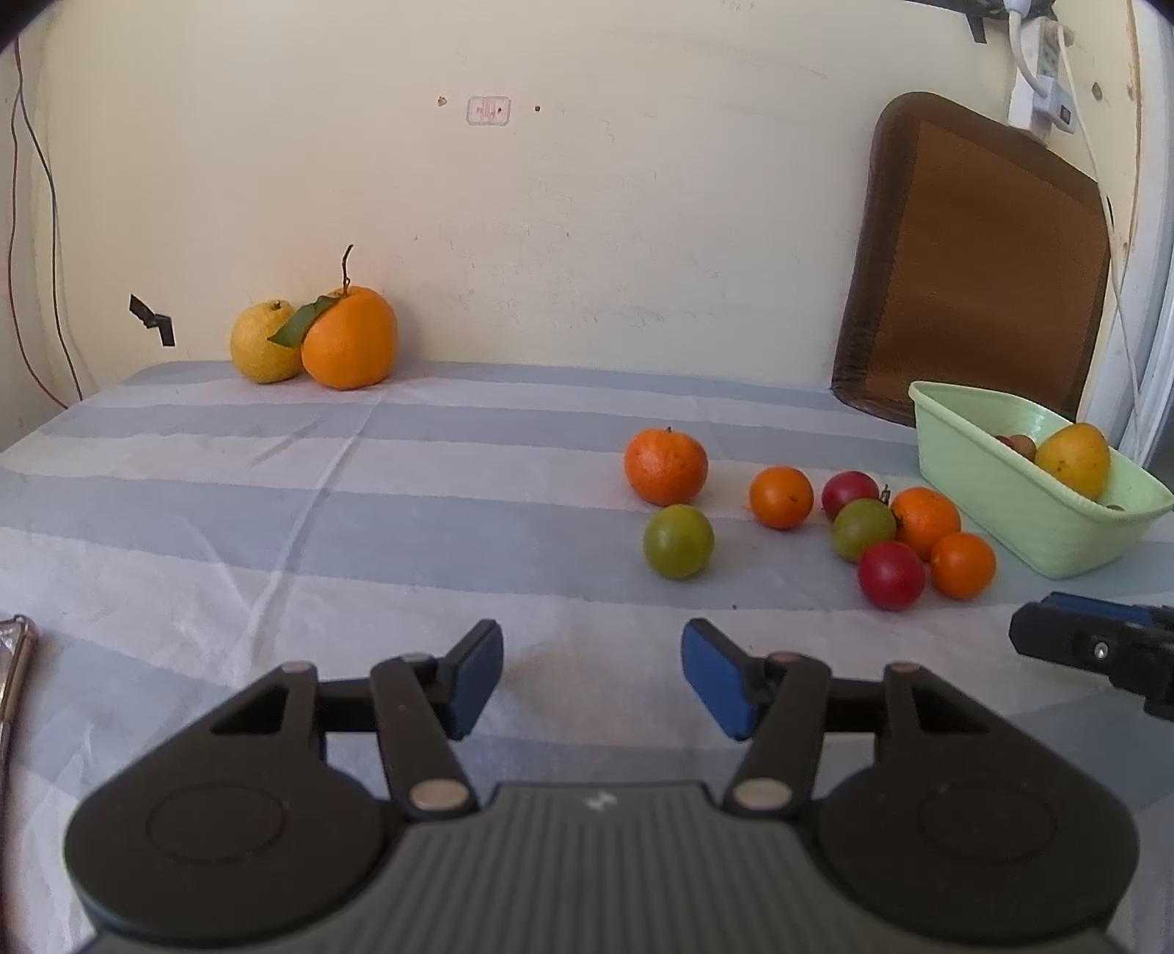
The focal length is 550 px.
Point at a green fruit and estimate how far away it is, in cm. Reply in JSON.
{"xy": [678, 541], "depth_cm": 20.3}
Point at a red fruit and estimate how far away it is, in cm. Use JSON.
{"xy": [891, 575], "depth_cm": 19.0}
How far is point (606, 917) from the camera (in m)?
0.04
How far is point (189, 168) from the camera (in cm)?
32.9
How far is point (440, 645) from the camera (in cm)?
17.4
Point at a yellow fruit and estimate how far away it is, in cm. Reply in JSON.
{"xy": [260, 343], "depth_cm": 34.9}
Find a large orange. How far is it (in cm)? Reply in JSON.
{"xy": [350, 338], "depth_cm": 35.3}
